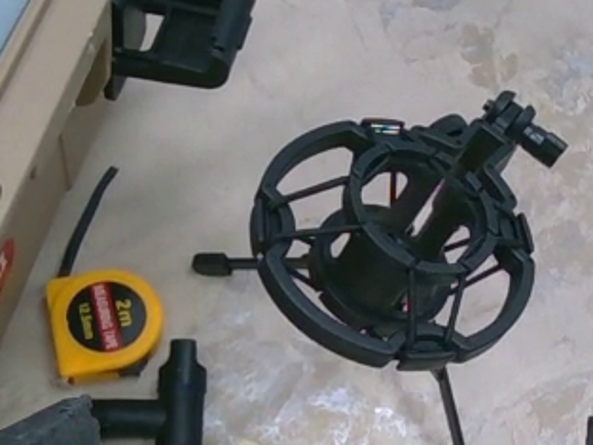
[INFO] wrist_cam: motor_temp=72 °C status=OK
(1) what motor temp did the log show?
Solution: The log shows a motor temp of 72 °C.
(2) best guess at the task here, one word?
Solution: Manipulation
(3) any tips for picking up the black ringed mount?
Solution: Grip it gently by a solid part of the frame and avoid snagging the thin cords between the rings.
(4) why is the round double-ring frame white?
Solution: It's black, not white.
(5) Any idea how far the spot at pixel column 101, row 262 is from the yellow tape measure at column 103, row 322? Round it. Spell it out.
Solution: Five centimetres
(6) what depth is the spot at pixel column 141, row 0 at
Round it. Spell it out.
Solution: Thirty-nine centimetres
(7) Is the spot at pixel column 215, row 129 nearer the camera than the yellow tape measure at column 103, row 322 is? Return a boolean.
Solution: False
